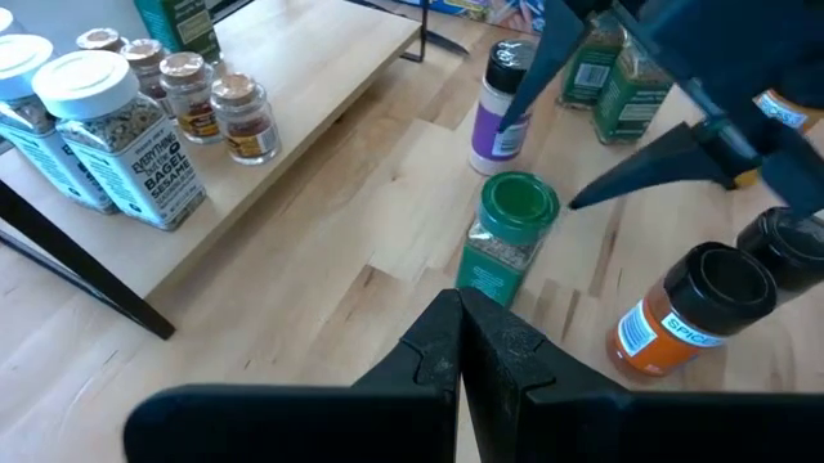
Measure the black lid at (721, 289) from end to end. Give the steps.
True span ≈ 4.6 cm
Edges: (689, 321), (752, 259)
Span in pixels = sqrt((752 - 689)^2 + (321 - 259)^2) = 88 px
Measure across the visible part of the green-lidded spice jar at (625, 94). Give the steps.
True span ≈ 5.2 cm
Edges: (606, 85), (657, 110)
Span in pixels = sqrt((657 - 606)^2 + (110 - 85)^2) = 57 px
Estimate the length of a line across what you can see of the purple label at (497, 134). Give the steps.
True span ≈ 4.3 cm
Edges: (474, 129), (523, 140)
Span in pixels = sqrt((523 - 474)^2 + (140 - 129)^2) = 50 px
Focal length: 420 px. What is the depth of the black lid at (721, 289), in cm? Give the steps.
Depth = focal length * true span / span in pixels = 420 * 4.6 / 88 = 22.0 cm
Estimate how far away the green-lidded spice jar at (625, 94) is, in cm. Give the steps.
Depth = focal length * true span / span in pixels = 420 * 5.2 / 57 = 38.3 cm
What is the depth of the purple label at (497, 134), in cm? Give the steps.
Depth = focal length * true span / span in pixels = 420 * 4.3 / 50 = 36.1 cm
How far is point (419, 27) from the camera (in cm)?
46.8
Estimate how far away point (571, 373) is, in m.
0.061
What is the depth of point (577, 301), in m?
0.319
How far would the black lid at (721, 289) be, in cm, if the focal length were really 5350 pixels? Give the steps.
Depth = focal length * true span / span in pixels = 5350 * 4.6 / 88 = 279.7 cm
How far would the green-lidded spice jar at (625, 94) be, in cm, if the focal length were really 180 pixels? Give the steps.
Depth = focal length * true span / span in pixels = 180 * 5.2 / 57 = 16.4 cm
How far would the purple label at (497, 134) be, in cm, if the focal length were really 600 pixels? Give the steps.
Depth = focal length * true span / span in pixels = 600 * 4.3 / 50 = 51.6 cm
